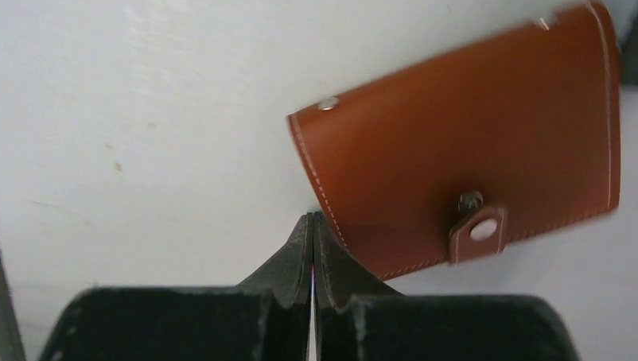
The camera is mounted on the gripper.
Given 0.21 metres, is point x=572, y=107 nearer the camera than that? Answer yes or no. Yes.
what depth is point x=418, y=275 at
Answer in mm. Around 169 millimetres.
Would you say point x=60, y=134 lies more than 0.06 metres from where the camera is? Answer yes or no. Yes.
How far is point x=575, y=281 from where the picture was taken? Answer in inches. Close to 6.8 inches.
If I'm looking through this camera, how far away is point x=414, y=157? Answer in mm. Point x=414, y=157 sits about 119 millimetres away.
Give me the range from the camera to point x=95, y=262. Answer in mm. 162 millimetres.
